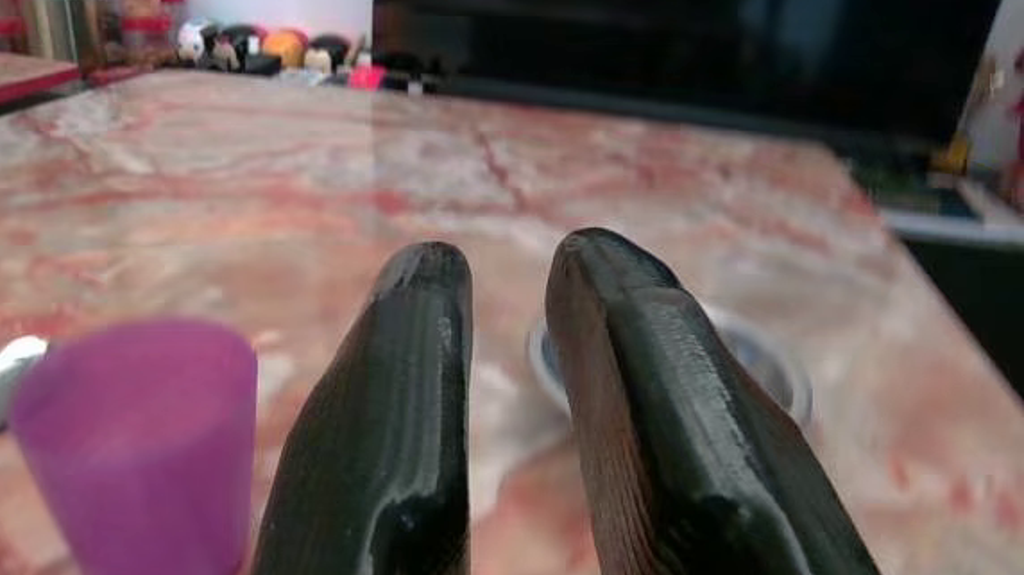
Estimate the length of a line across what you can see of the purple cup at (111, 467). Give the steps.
True size ≈ 6.7 cm
Endpoints: (29, 467), (251, 467)
Apparent size = 251 − 29 = 222 px
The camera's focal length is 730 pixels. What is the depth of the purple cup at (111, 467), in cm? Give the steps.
Distance = focal length × true size / apparent size = 730 × 6.7 / 222 = 22.0 cm
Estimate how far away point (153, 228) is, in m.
0.535
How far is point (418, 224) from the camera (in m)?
0.561
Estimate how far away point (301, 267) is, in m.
0.489
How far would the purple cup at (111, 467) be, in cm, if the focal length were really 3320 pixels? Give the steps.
Distance = focal length × true size / apparent size = 3320 × 6.7 / 222 = 100.2 cm
